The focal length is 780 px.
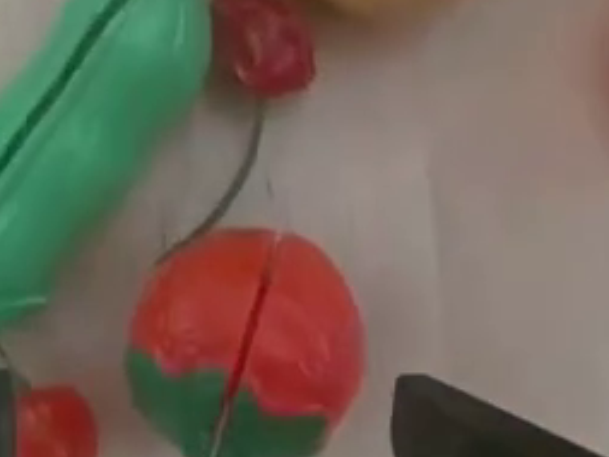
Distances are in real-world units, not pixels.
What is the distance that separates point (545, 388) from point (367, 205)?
0.185 feet

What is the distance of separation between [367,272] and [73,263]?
0.209 ft

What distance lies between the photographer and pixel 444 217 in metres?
0.18

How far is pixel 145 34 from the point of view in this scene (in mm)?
137

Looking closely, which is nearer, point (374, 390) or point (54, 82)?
point (54, 82)

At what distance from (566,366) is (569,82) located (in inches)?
2.43

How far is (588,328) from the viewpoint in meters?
0.18

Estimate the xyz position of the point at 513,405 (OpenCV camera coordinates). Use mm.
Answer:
(45, 39, 181)

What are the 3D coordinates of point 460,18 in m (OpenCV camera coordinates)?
(0.032, -0.045, 0.181)

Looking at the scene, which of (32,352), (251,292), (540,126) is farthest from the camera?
(540,126)

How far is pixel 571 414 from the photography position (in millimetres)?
184

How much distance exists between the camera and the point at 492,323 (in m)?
0.18

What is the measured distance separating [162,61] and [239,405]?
2.45 inches

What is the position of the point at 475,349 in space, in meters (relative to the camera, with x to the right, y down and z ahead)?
(0.036, 0.027, 0.180)

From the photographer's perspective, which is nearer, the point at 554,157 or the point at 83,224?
the point at 83,224

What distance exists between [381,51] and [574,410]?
8.9cm

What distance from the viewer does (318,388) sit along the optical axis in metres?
0.13

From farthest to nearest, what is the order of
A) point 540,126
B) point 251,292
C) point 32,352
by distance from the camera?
point 540,126 > point 32,352 > point 251,292

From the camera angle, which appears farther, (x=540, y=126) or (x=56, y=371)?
(x=540, y=126)

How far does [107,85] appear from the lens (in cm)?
13.7

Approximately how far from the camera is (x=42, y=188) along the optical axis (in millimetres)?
136

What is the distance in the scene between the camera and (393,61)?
0.18 metres

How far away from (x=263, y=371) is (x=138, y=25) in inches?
2.51
